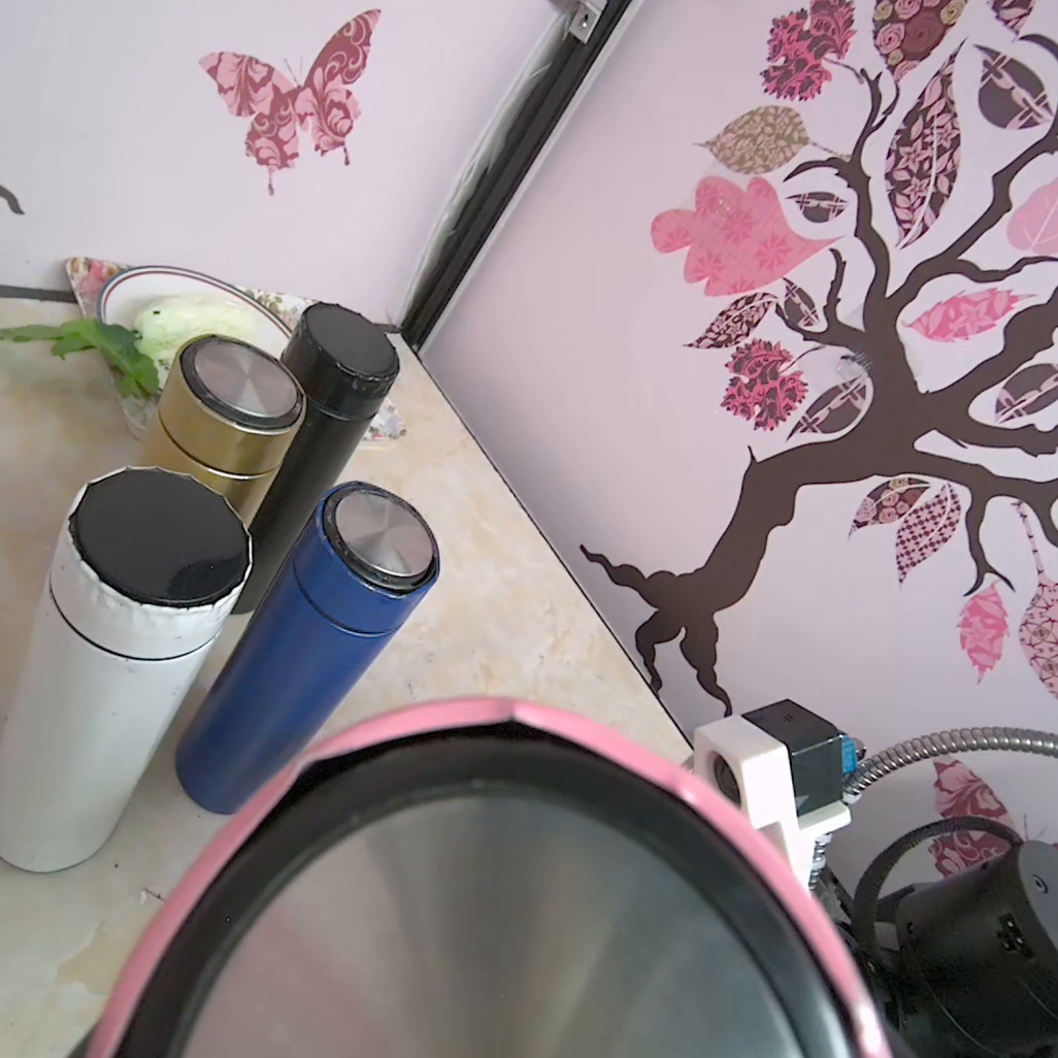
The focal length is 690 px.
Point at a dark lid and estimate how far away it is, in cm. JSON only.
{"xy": [163, 538], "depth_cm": 24.5}
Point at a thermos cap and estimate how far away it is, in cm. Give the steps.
Location: (375, 530)
Opposite edges: (335, 491), (424, 581)
Size in the image = sqrt((424 - 335)^2 + (581 - 491)^2) = 127 px
True size: about 5.6 cm
Depth = focal length * true size / size in the image = 690 * 5.6 / 127 = 30.4 cm
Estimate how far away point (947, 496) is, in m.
0.625
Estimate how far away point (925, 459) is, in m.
0.631
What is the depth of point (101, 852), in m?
0.376
